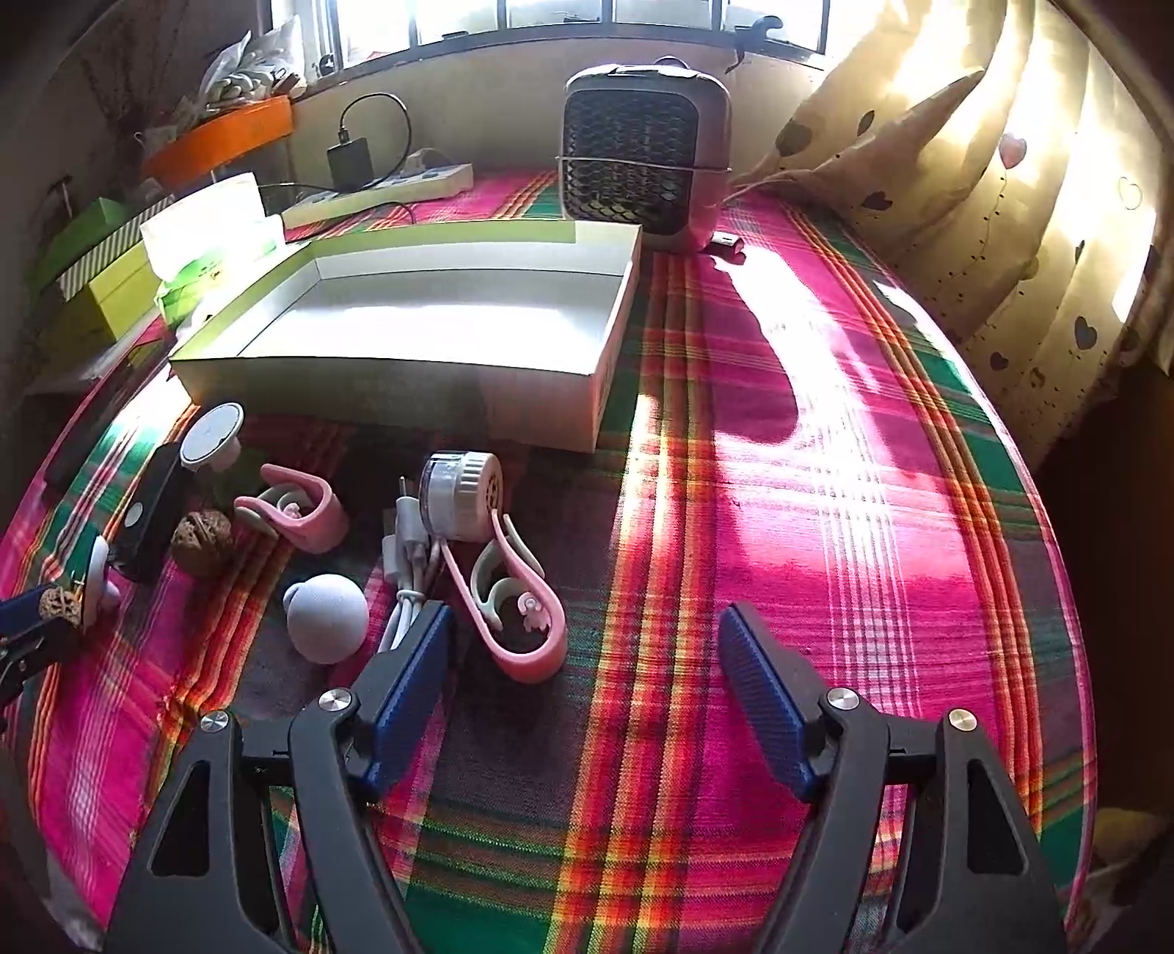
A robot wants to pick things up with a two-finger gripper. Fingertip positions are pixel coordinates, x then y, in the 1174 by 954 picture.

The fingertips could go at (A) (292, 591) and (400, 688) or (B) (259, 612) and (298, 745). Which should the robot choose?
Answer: A

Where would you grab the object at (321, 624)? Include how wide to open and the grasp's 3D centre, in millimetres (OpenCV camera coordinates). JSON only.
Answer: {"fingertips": [[295, 580], [404, 695]], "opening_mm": 56, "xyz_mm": [-70, 41, 114]}

